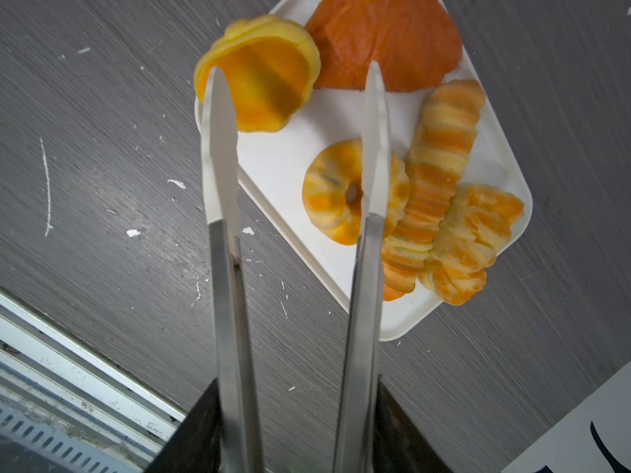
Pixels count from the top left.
1. Compare the point at <68, 90> with the point at <43, 367>: which one is closer to the camera?
the point at <68, 90>
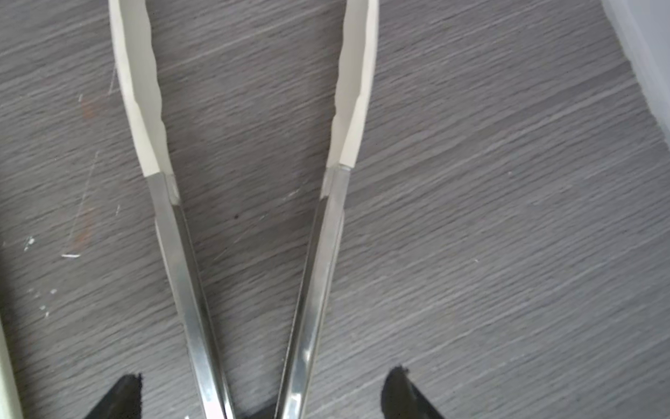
2. Compare the point at <199, 154> with the point at <550, 29>: which one is closer to the camera?
the point at <199, 154>
